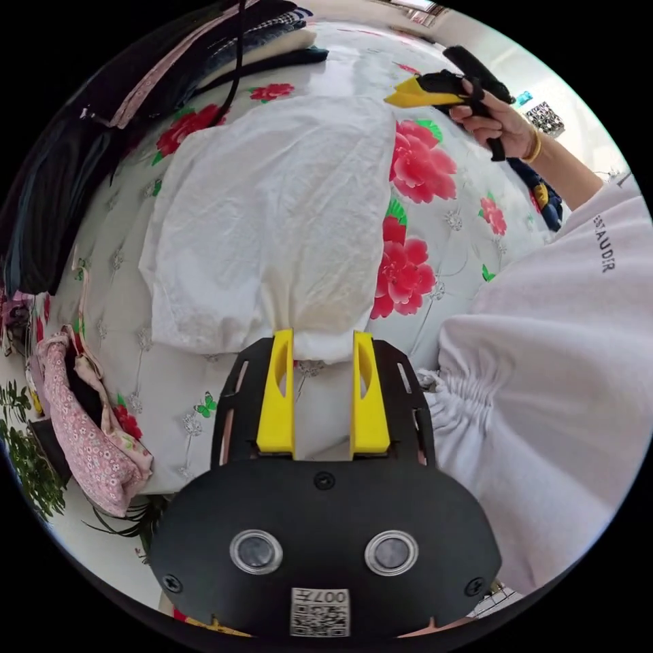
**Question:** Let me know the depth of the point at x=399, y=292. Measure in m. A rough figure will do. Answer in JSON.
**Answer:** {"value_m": 0.31}

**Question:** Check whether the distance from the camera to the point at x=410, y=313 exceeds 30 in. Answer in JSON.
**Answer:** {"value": false}

